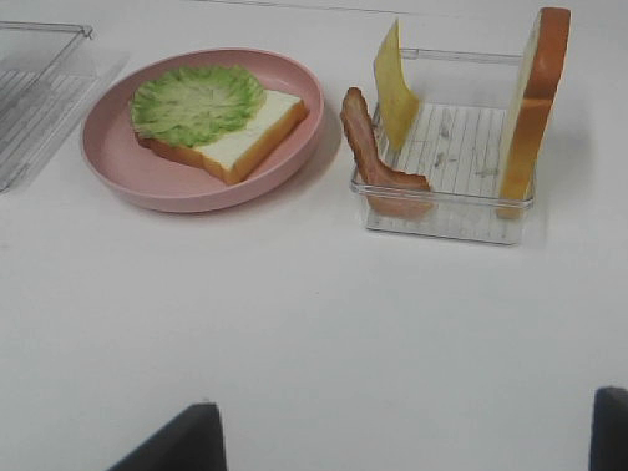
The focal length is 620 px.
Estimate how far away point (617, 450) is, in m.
0.11
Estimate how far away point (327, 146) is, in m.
0.55
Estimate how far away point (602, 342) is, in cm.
41.2
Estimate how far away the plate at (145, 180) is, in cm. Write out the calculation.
True size ≈ 20.0 cm
Edges: (82, 130), (320, 130)
Size in pixels = 320 − 82 = 238 px
Distance from the camera = focal length × true size ÷ size in pixels = 620 × 20.0 ÷ 238 = 52.1 cm
